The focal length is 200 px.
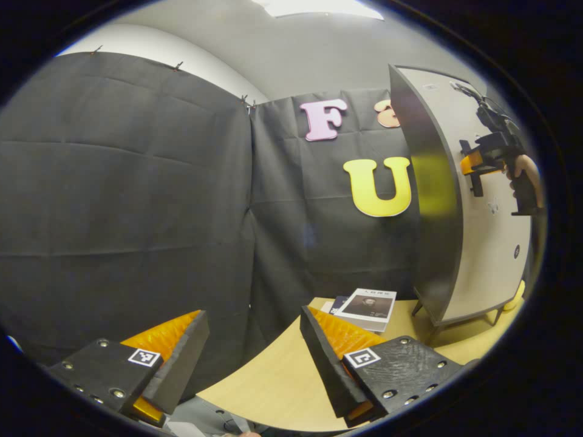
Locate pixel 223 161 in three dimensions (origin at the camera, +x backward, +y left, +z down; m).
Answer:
(-0.960, 0.355, -0.357)

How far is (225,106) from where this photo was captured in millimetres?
1042

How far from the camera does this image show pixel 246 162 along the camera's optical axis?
1.140 meters

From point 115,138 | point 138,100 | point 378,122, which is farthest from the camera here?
point 378,122

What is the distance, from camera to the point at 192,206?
745 millimetres

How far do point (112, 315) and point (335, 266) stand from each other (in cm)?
101.8

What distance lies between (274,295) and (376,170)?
0.960 meters

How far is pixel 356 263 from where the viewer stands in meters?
0.932

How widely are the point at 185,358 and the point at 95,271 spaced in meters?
0.605

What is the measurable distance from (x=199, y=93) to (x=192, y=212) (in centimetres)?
84.7

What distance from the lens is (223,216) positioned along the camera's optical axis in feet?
2.942

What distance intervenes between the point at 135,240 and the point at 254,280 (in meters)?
0.710

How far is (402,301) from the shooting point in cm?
74.9

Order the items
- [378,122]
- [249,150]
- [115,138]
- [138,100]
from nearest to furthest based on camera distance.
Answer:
1. [115,138]
2. [138,100]
3. [378,122]
4. [249,150]

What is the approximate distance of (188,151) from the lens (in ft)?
2.480

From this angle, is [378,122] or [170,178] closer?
[170,178]

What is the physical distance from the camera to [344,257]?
95.9 cm

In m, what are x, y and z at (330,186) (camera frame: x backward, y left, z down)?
(-1.014, -0.210, -0.191)

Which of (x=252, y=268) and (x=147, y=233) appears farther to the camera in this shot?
(x=252, y=268)

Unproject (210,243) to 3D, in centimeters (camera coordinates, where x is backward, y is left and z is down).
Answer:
(-80.3, 35.8, 13.0)

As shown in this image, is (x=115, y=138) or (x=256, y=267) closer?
(x=115, y=138)

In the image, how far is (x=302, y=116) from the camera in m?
1.102

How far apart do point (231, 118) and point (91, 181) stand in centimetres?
98.0
